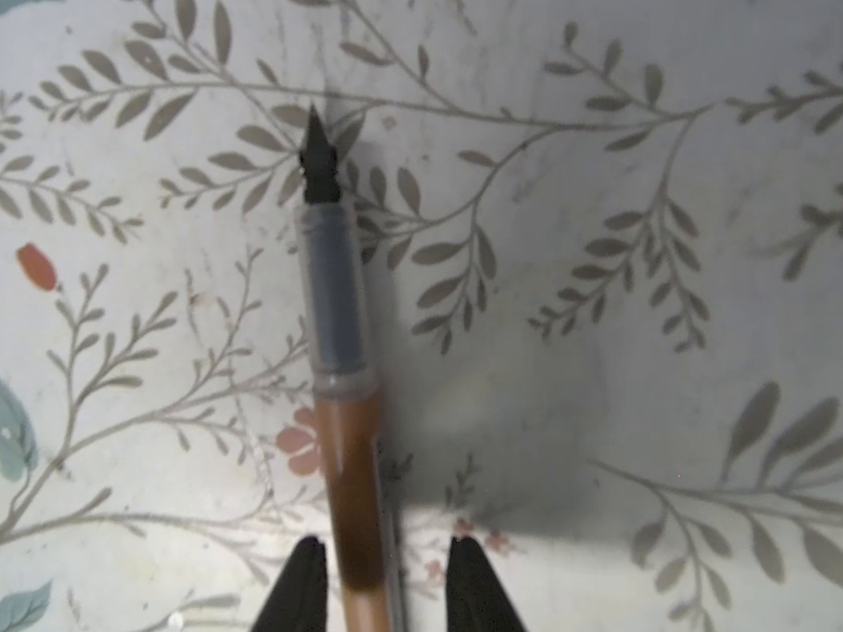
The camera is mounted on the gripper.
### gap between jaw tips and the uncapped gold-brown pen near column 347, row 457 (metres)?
Close to 0.02 meters.

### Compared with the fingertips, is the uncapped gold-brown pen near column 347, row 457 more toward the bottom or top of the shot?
The uncapped gold-brown pen near column 347, row 457 is closer to the top edge than the fingertips.

